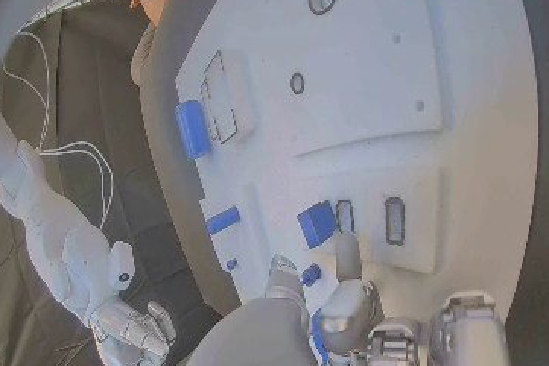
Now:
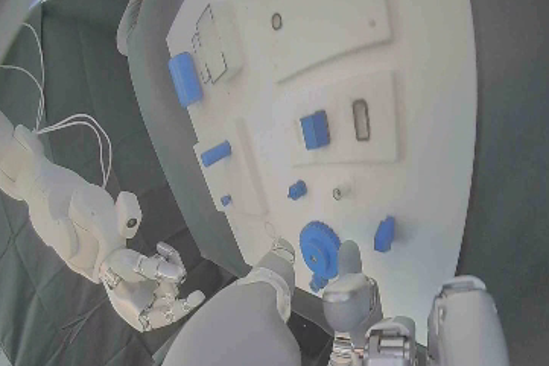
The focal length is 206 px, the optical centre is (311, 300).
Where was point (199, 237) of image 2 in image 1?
[202, 286]
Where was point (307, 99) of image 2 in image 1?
[331, 183]
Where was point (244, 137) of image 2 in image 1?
[254, 207]
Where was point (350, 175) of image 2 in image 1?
[374, 274]
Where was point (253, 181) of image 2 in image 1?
[262, 255]
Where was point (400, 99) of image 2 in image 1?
[443, 204]
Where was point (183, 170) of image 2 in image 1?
[188, 219]
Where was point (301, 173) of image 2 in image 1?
[317, 260]
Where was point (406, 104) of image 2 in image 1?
[450, 210]
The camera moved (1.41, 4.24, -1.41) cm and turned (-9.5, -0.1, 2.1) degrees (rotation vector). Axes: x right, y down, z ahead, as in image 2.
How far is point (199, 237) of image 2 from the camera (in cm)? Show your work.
Same point in image 1: (202, 286)
Lens distortion: too large to triangulate
Depth by eye ≈ 59.2 cm
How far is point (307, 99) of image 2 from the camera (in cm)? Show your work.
Same point in image 1: (331, 183)
Lens distortion: too large to triangulate
Depth by eye ≈ 13.6 cm
